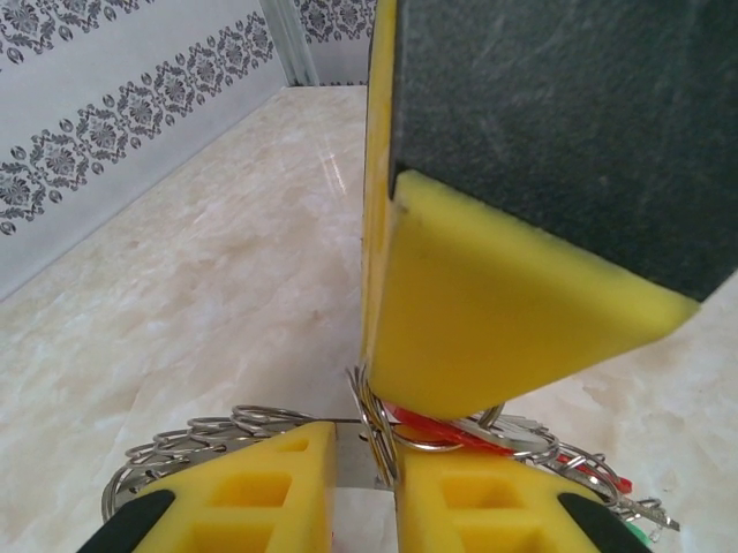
The z-distance from the camera to the spot at pixel (221,195) is 19.8 inches.
The actual distance between the spot at pixel (415,492) and the spot at pixel (221,195) is close to 19.0 inches.
The z-distance from the camera to the spot at pixel (39,37) is 18.7 inches.
In the depth comparison of the spot at pixel (42,262) and the spot at pixel (415,492), the closer one is the spot at pixel (415,492).
From the viewpoint of this photo, the spot at pixel (231,499) is 2.8 inches away.
The vector from the spot at pixel (231,499) to the spot at pixel (308,195) has a length of 15.9 inches.
